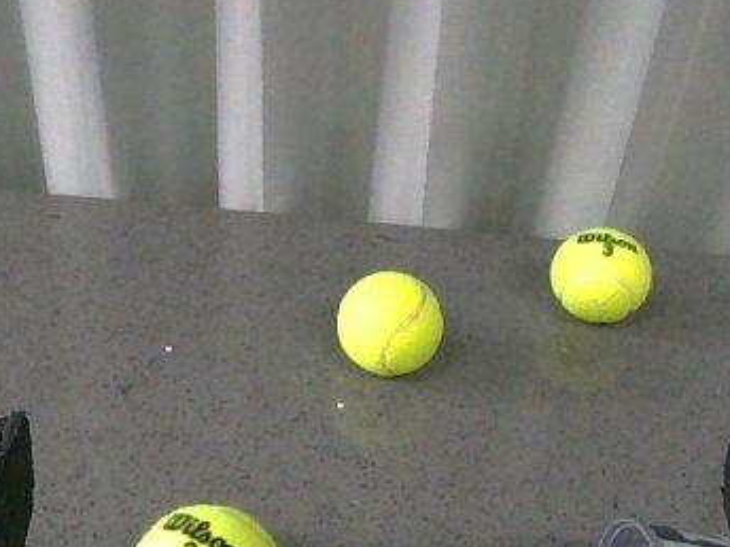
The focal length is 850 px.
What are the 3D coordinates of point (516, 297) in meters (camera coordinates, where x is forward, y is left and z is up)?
(0.657, -0.114, -0.019)

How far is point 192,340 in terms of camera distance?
0.566 meters

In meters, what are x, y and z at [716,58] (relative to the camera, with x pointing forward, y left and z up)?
(0.662, -0.265, 0.163)

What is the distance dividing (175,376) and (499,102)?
33.8 cm

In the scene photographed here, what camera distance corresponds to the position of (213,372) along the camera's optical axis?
53.9 centimetres

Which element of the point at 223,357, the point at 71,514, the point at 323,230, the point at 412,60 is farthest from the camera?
the point at 323,230

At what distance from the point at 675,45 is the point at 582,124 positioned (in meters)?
0.086

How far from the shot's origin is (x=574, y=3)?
644 mm

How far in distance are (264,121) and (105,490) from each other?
33.6 cm

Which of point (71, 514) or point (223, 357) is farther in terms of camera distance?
point (223, 357)

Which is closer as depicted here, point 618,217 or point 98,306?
point 98,306

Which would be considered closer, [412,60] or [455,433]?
[455,433]

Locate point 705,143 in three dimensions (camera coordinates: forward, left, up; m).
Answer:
(0.700, -0.271, 0.104)

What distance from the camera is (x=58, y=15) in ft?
2.093

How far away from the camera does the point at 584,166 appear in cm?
69.9

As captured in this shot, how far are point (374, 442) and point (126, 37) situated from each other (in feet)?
1.255

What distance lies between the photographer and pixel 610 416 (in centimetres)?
54.1

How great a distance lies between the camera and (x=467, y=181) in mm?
714

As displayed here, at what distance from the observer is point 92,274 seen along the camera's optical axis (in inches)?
24.72

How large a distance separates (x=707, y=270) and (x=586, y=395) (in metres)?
0.230

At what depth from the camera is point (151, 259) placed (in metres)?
0.655

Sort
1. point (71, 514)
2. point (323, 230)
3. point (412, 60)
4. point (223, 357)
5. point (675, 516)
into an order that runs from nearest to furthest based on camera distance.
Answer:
1. point (71, 514)
2. point (675, 516)
3. point (223, 357)
4. point (412, 60)
5. point (323, 230)

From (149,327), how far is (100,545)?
192mm
